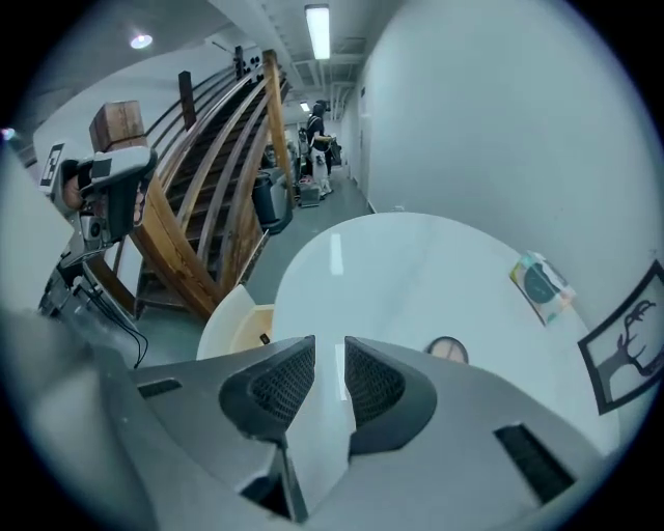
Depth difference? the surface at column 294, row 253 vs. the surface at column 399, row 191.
41.2 centimetres.
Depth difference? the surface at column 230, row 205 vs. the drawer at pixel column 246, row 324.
77.8 centimetres.
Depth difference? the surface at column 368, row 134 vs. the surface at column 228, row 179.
94.6 centimetres.
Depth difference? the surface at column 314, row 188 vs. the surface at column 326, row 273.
194.2 centimetres.
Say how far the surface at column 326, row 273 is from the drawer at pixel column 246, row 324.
24.8 centimetres.
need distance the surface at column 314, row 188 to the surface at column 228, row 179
150.3 centimetres.
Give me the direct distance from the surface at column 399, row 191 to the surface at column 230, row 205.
138.1 centimetres.
